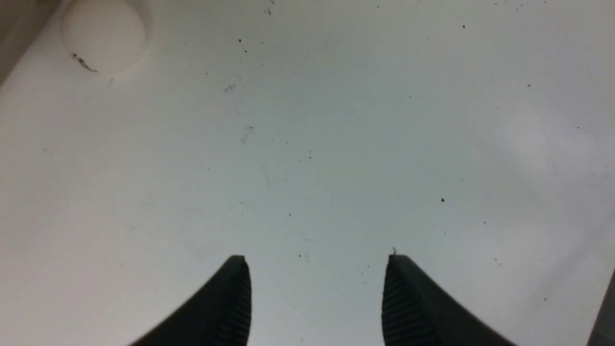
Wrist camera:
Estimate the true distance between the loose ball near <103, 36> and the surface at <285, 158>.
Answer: about 11.6 centimetres
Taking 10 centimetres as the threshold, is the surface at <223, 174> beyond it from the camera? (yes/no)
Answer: yes
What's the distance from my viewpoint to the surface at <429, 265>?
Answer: about 28.3 centimetres
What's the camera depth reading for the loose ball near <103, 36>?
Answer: about 21.6 centimetres
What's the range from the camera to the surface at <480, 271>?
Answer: about 29.2 centimetres
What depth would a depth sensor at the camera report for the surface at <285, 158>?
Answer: about 26.6 centimetres
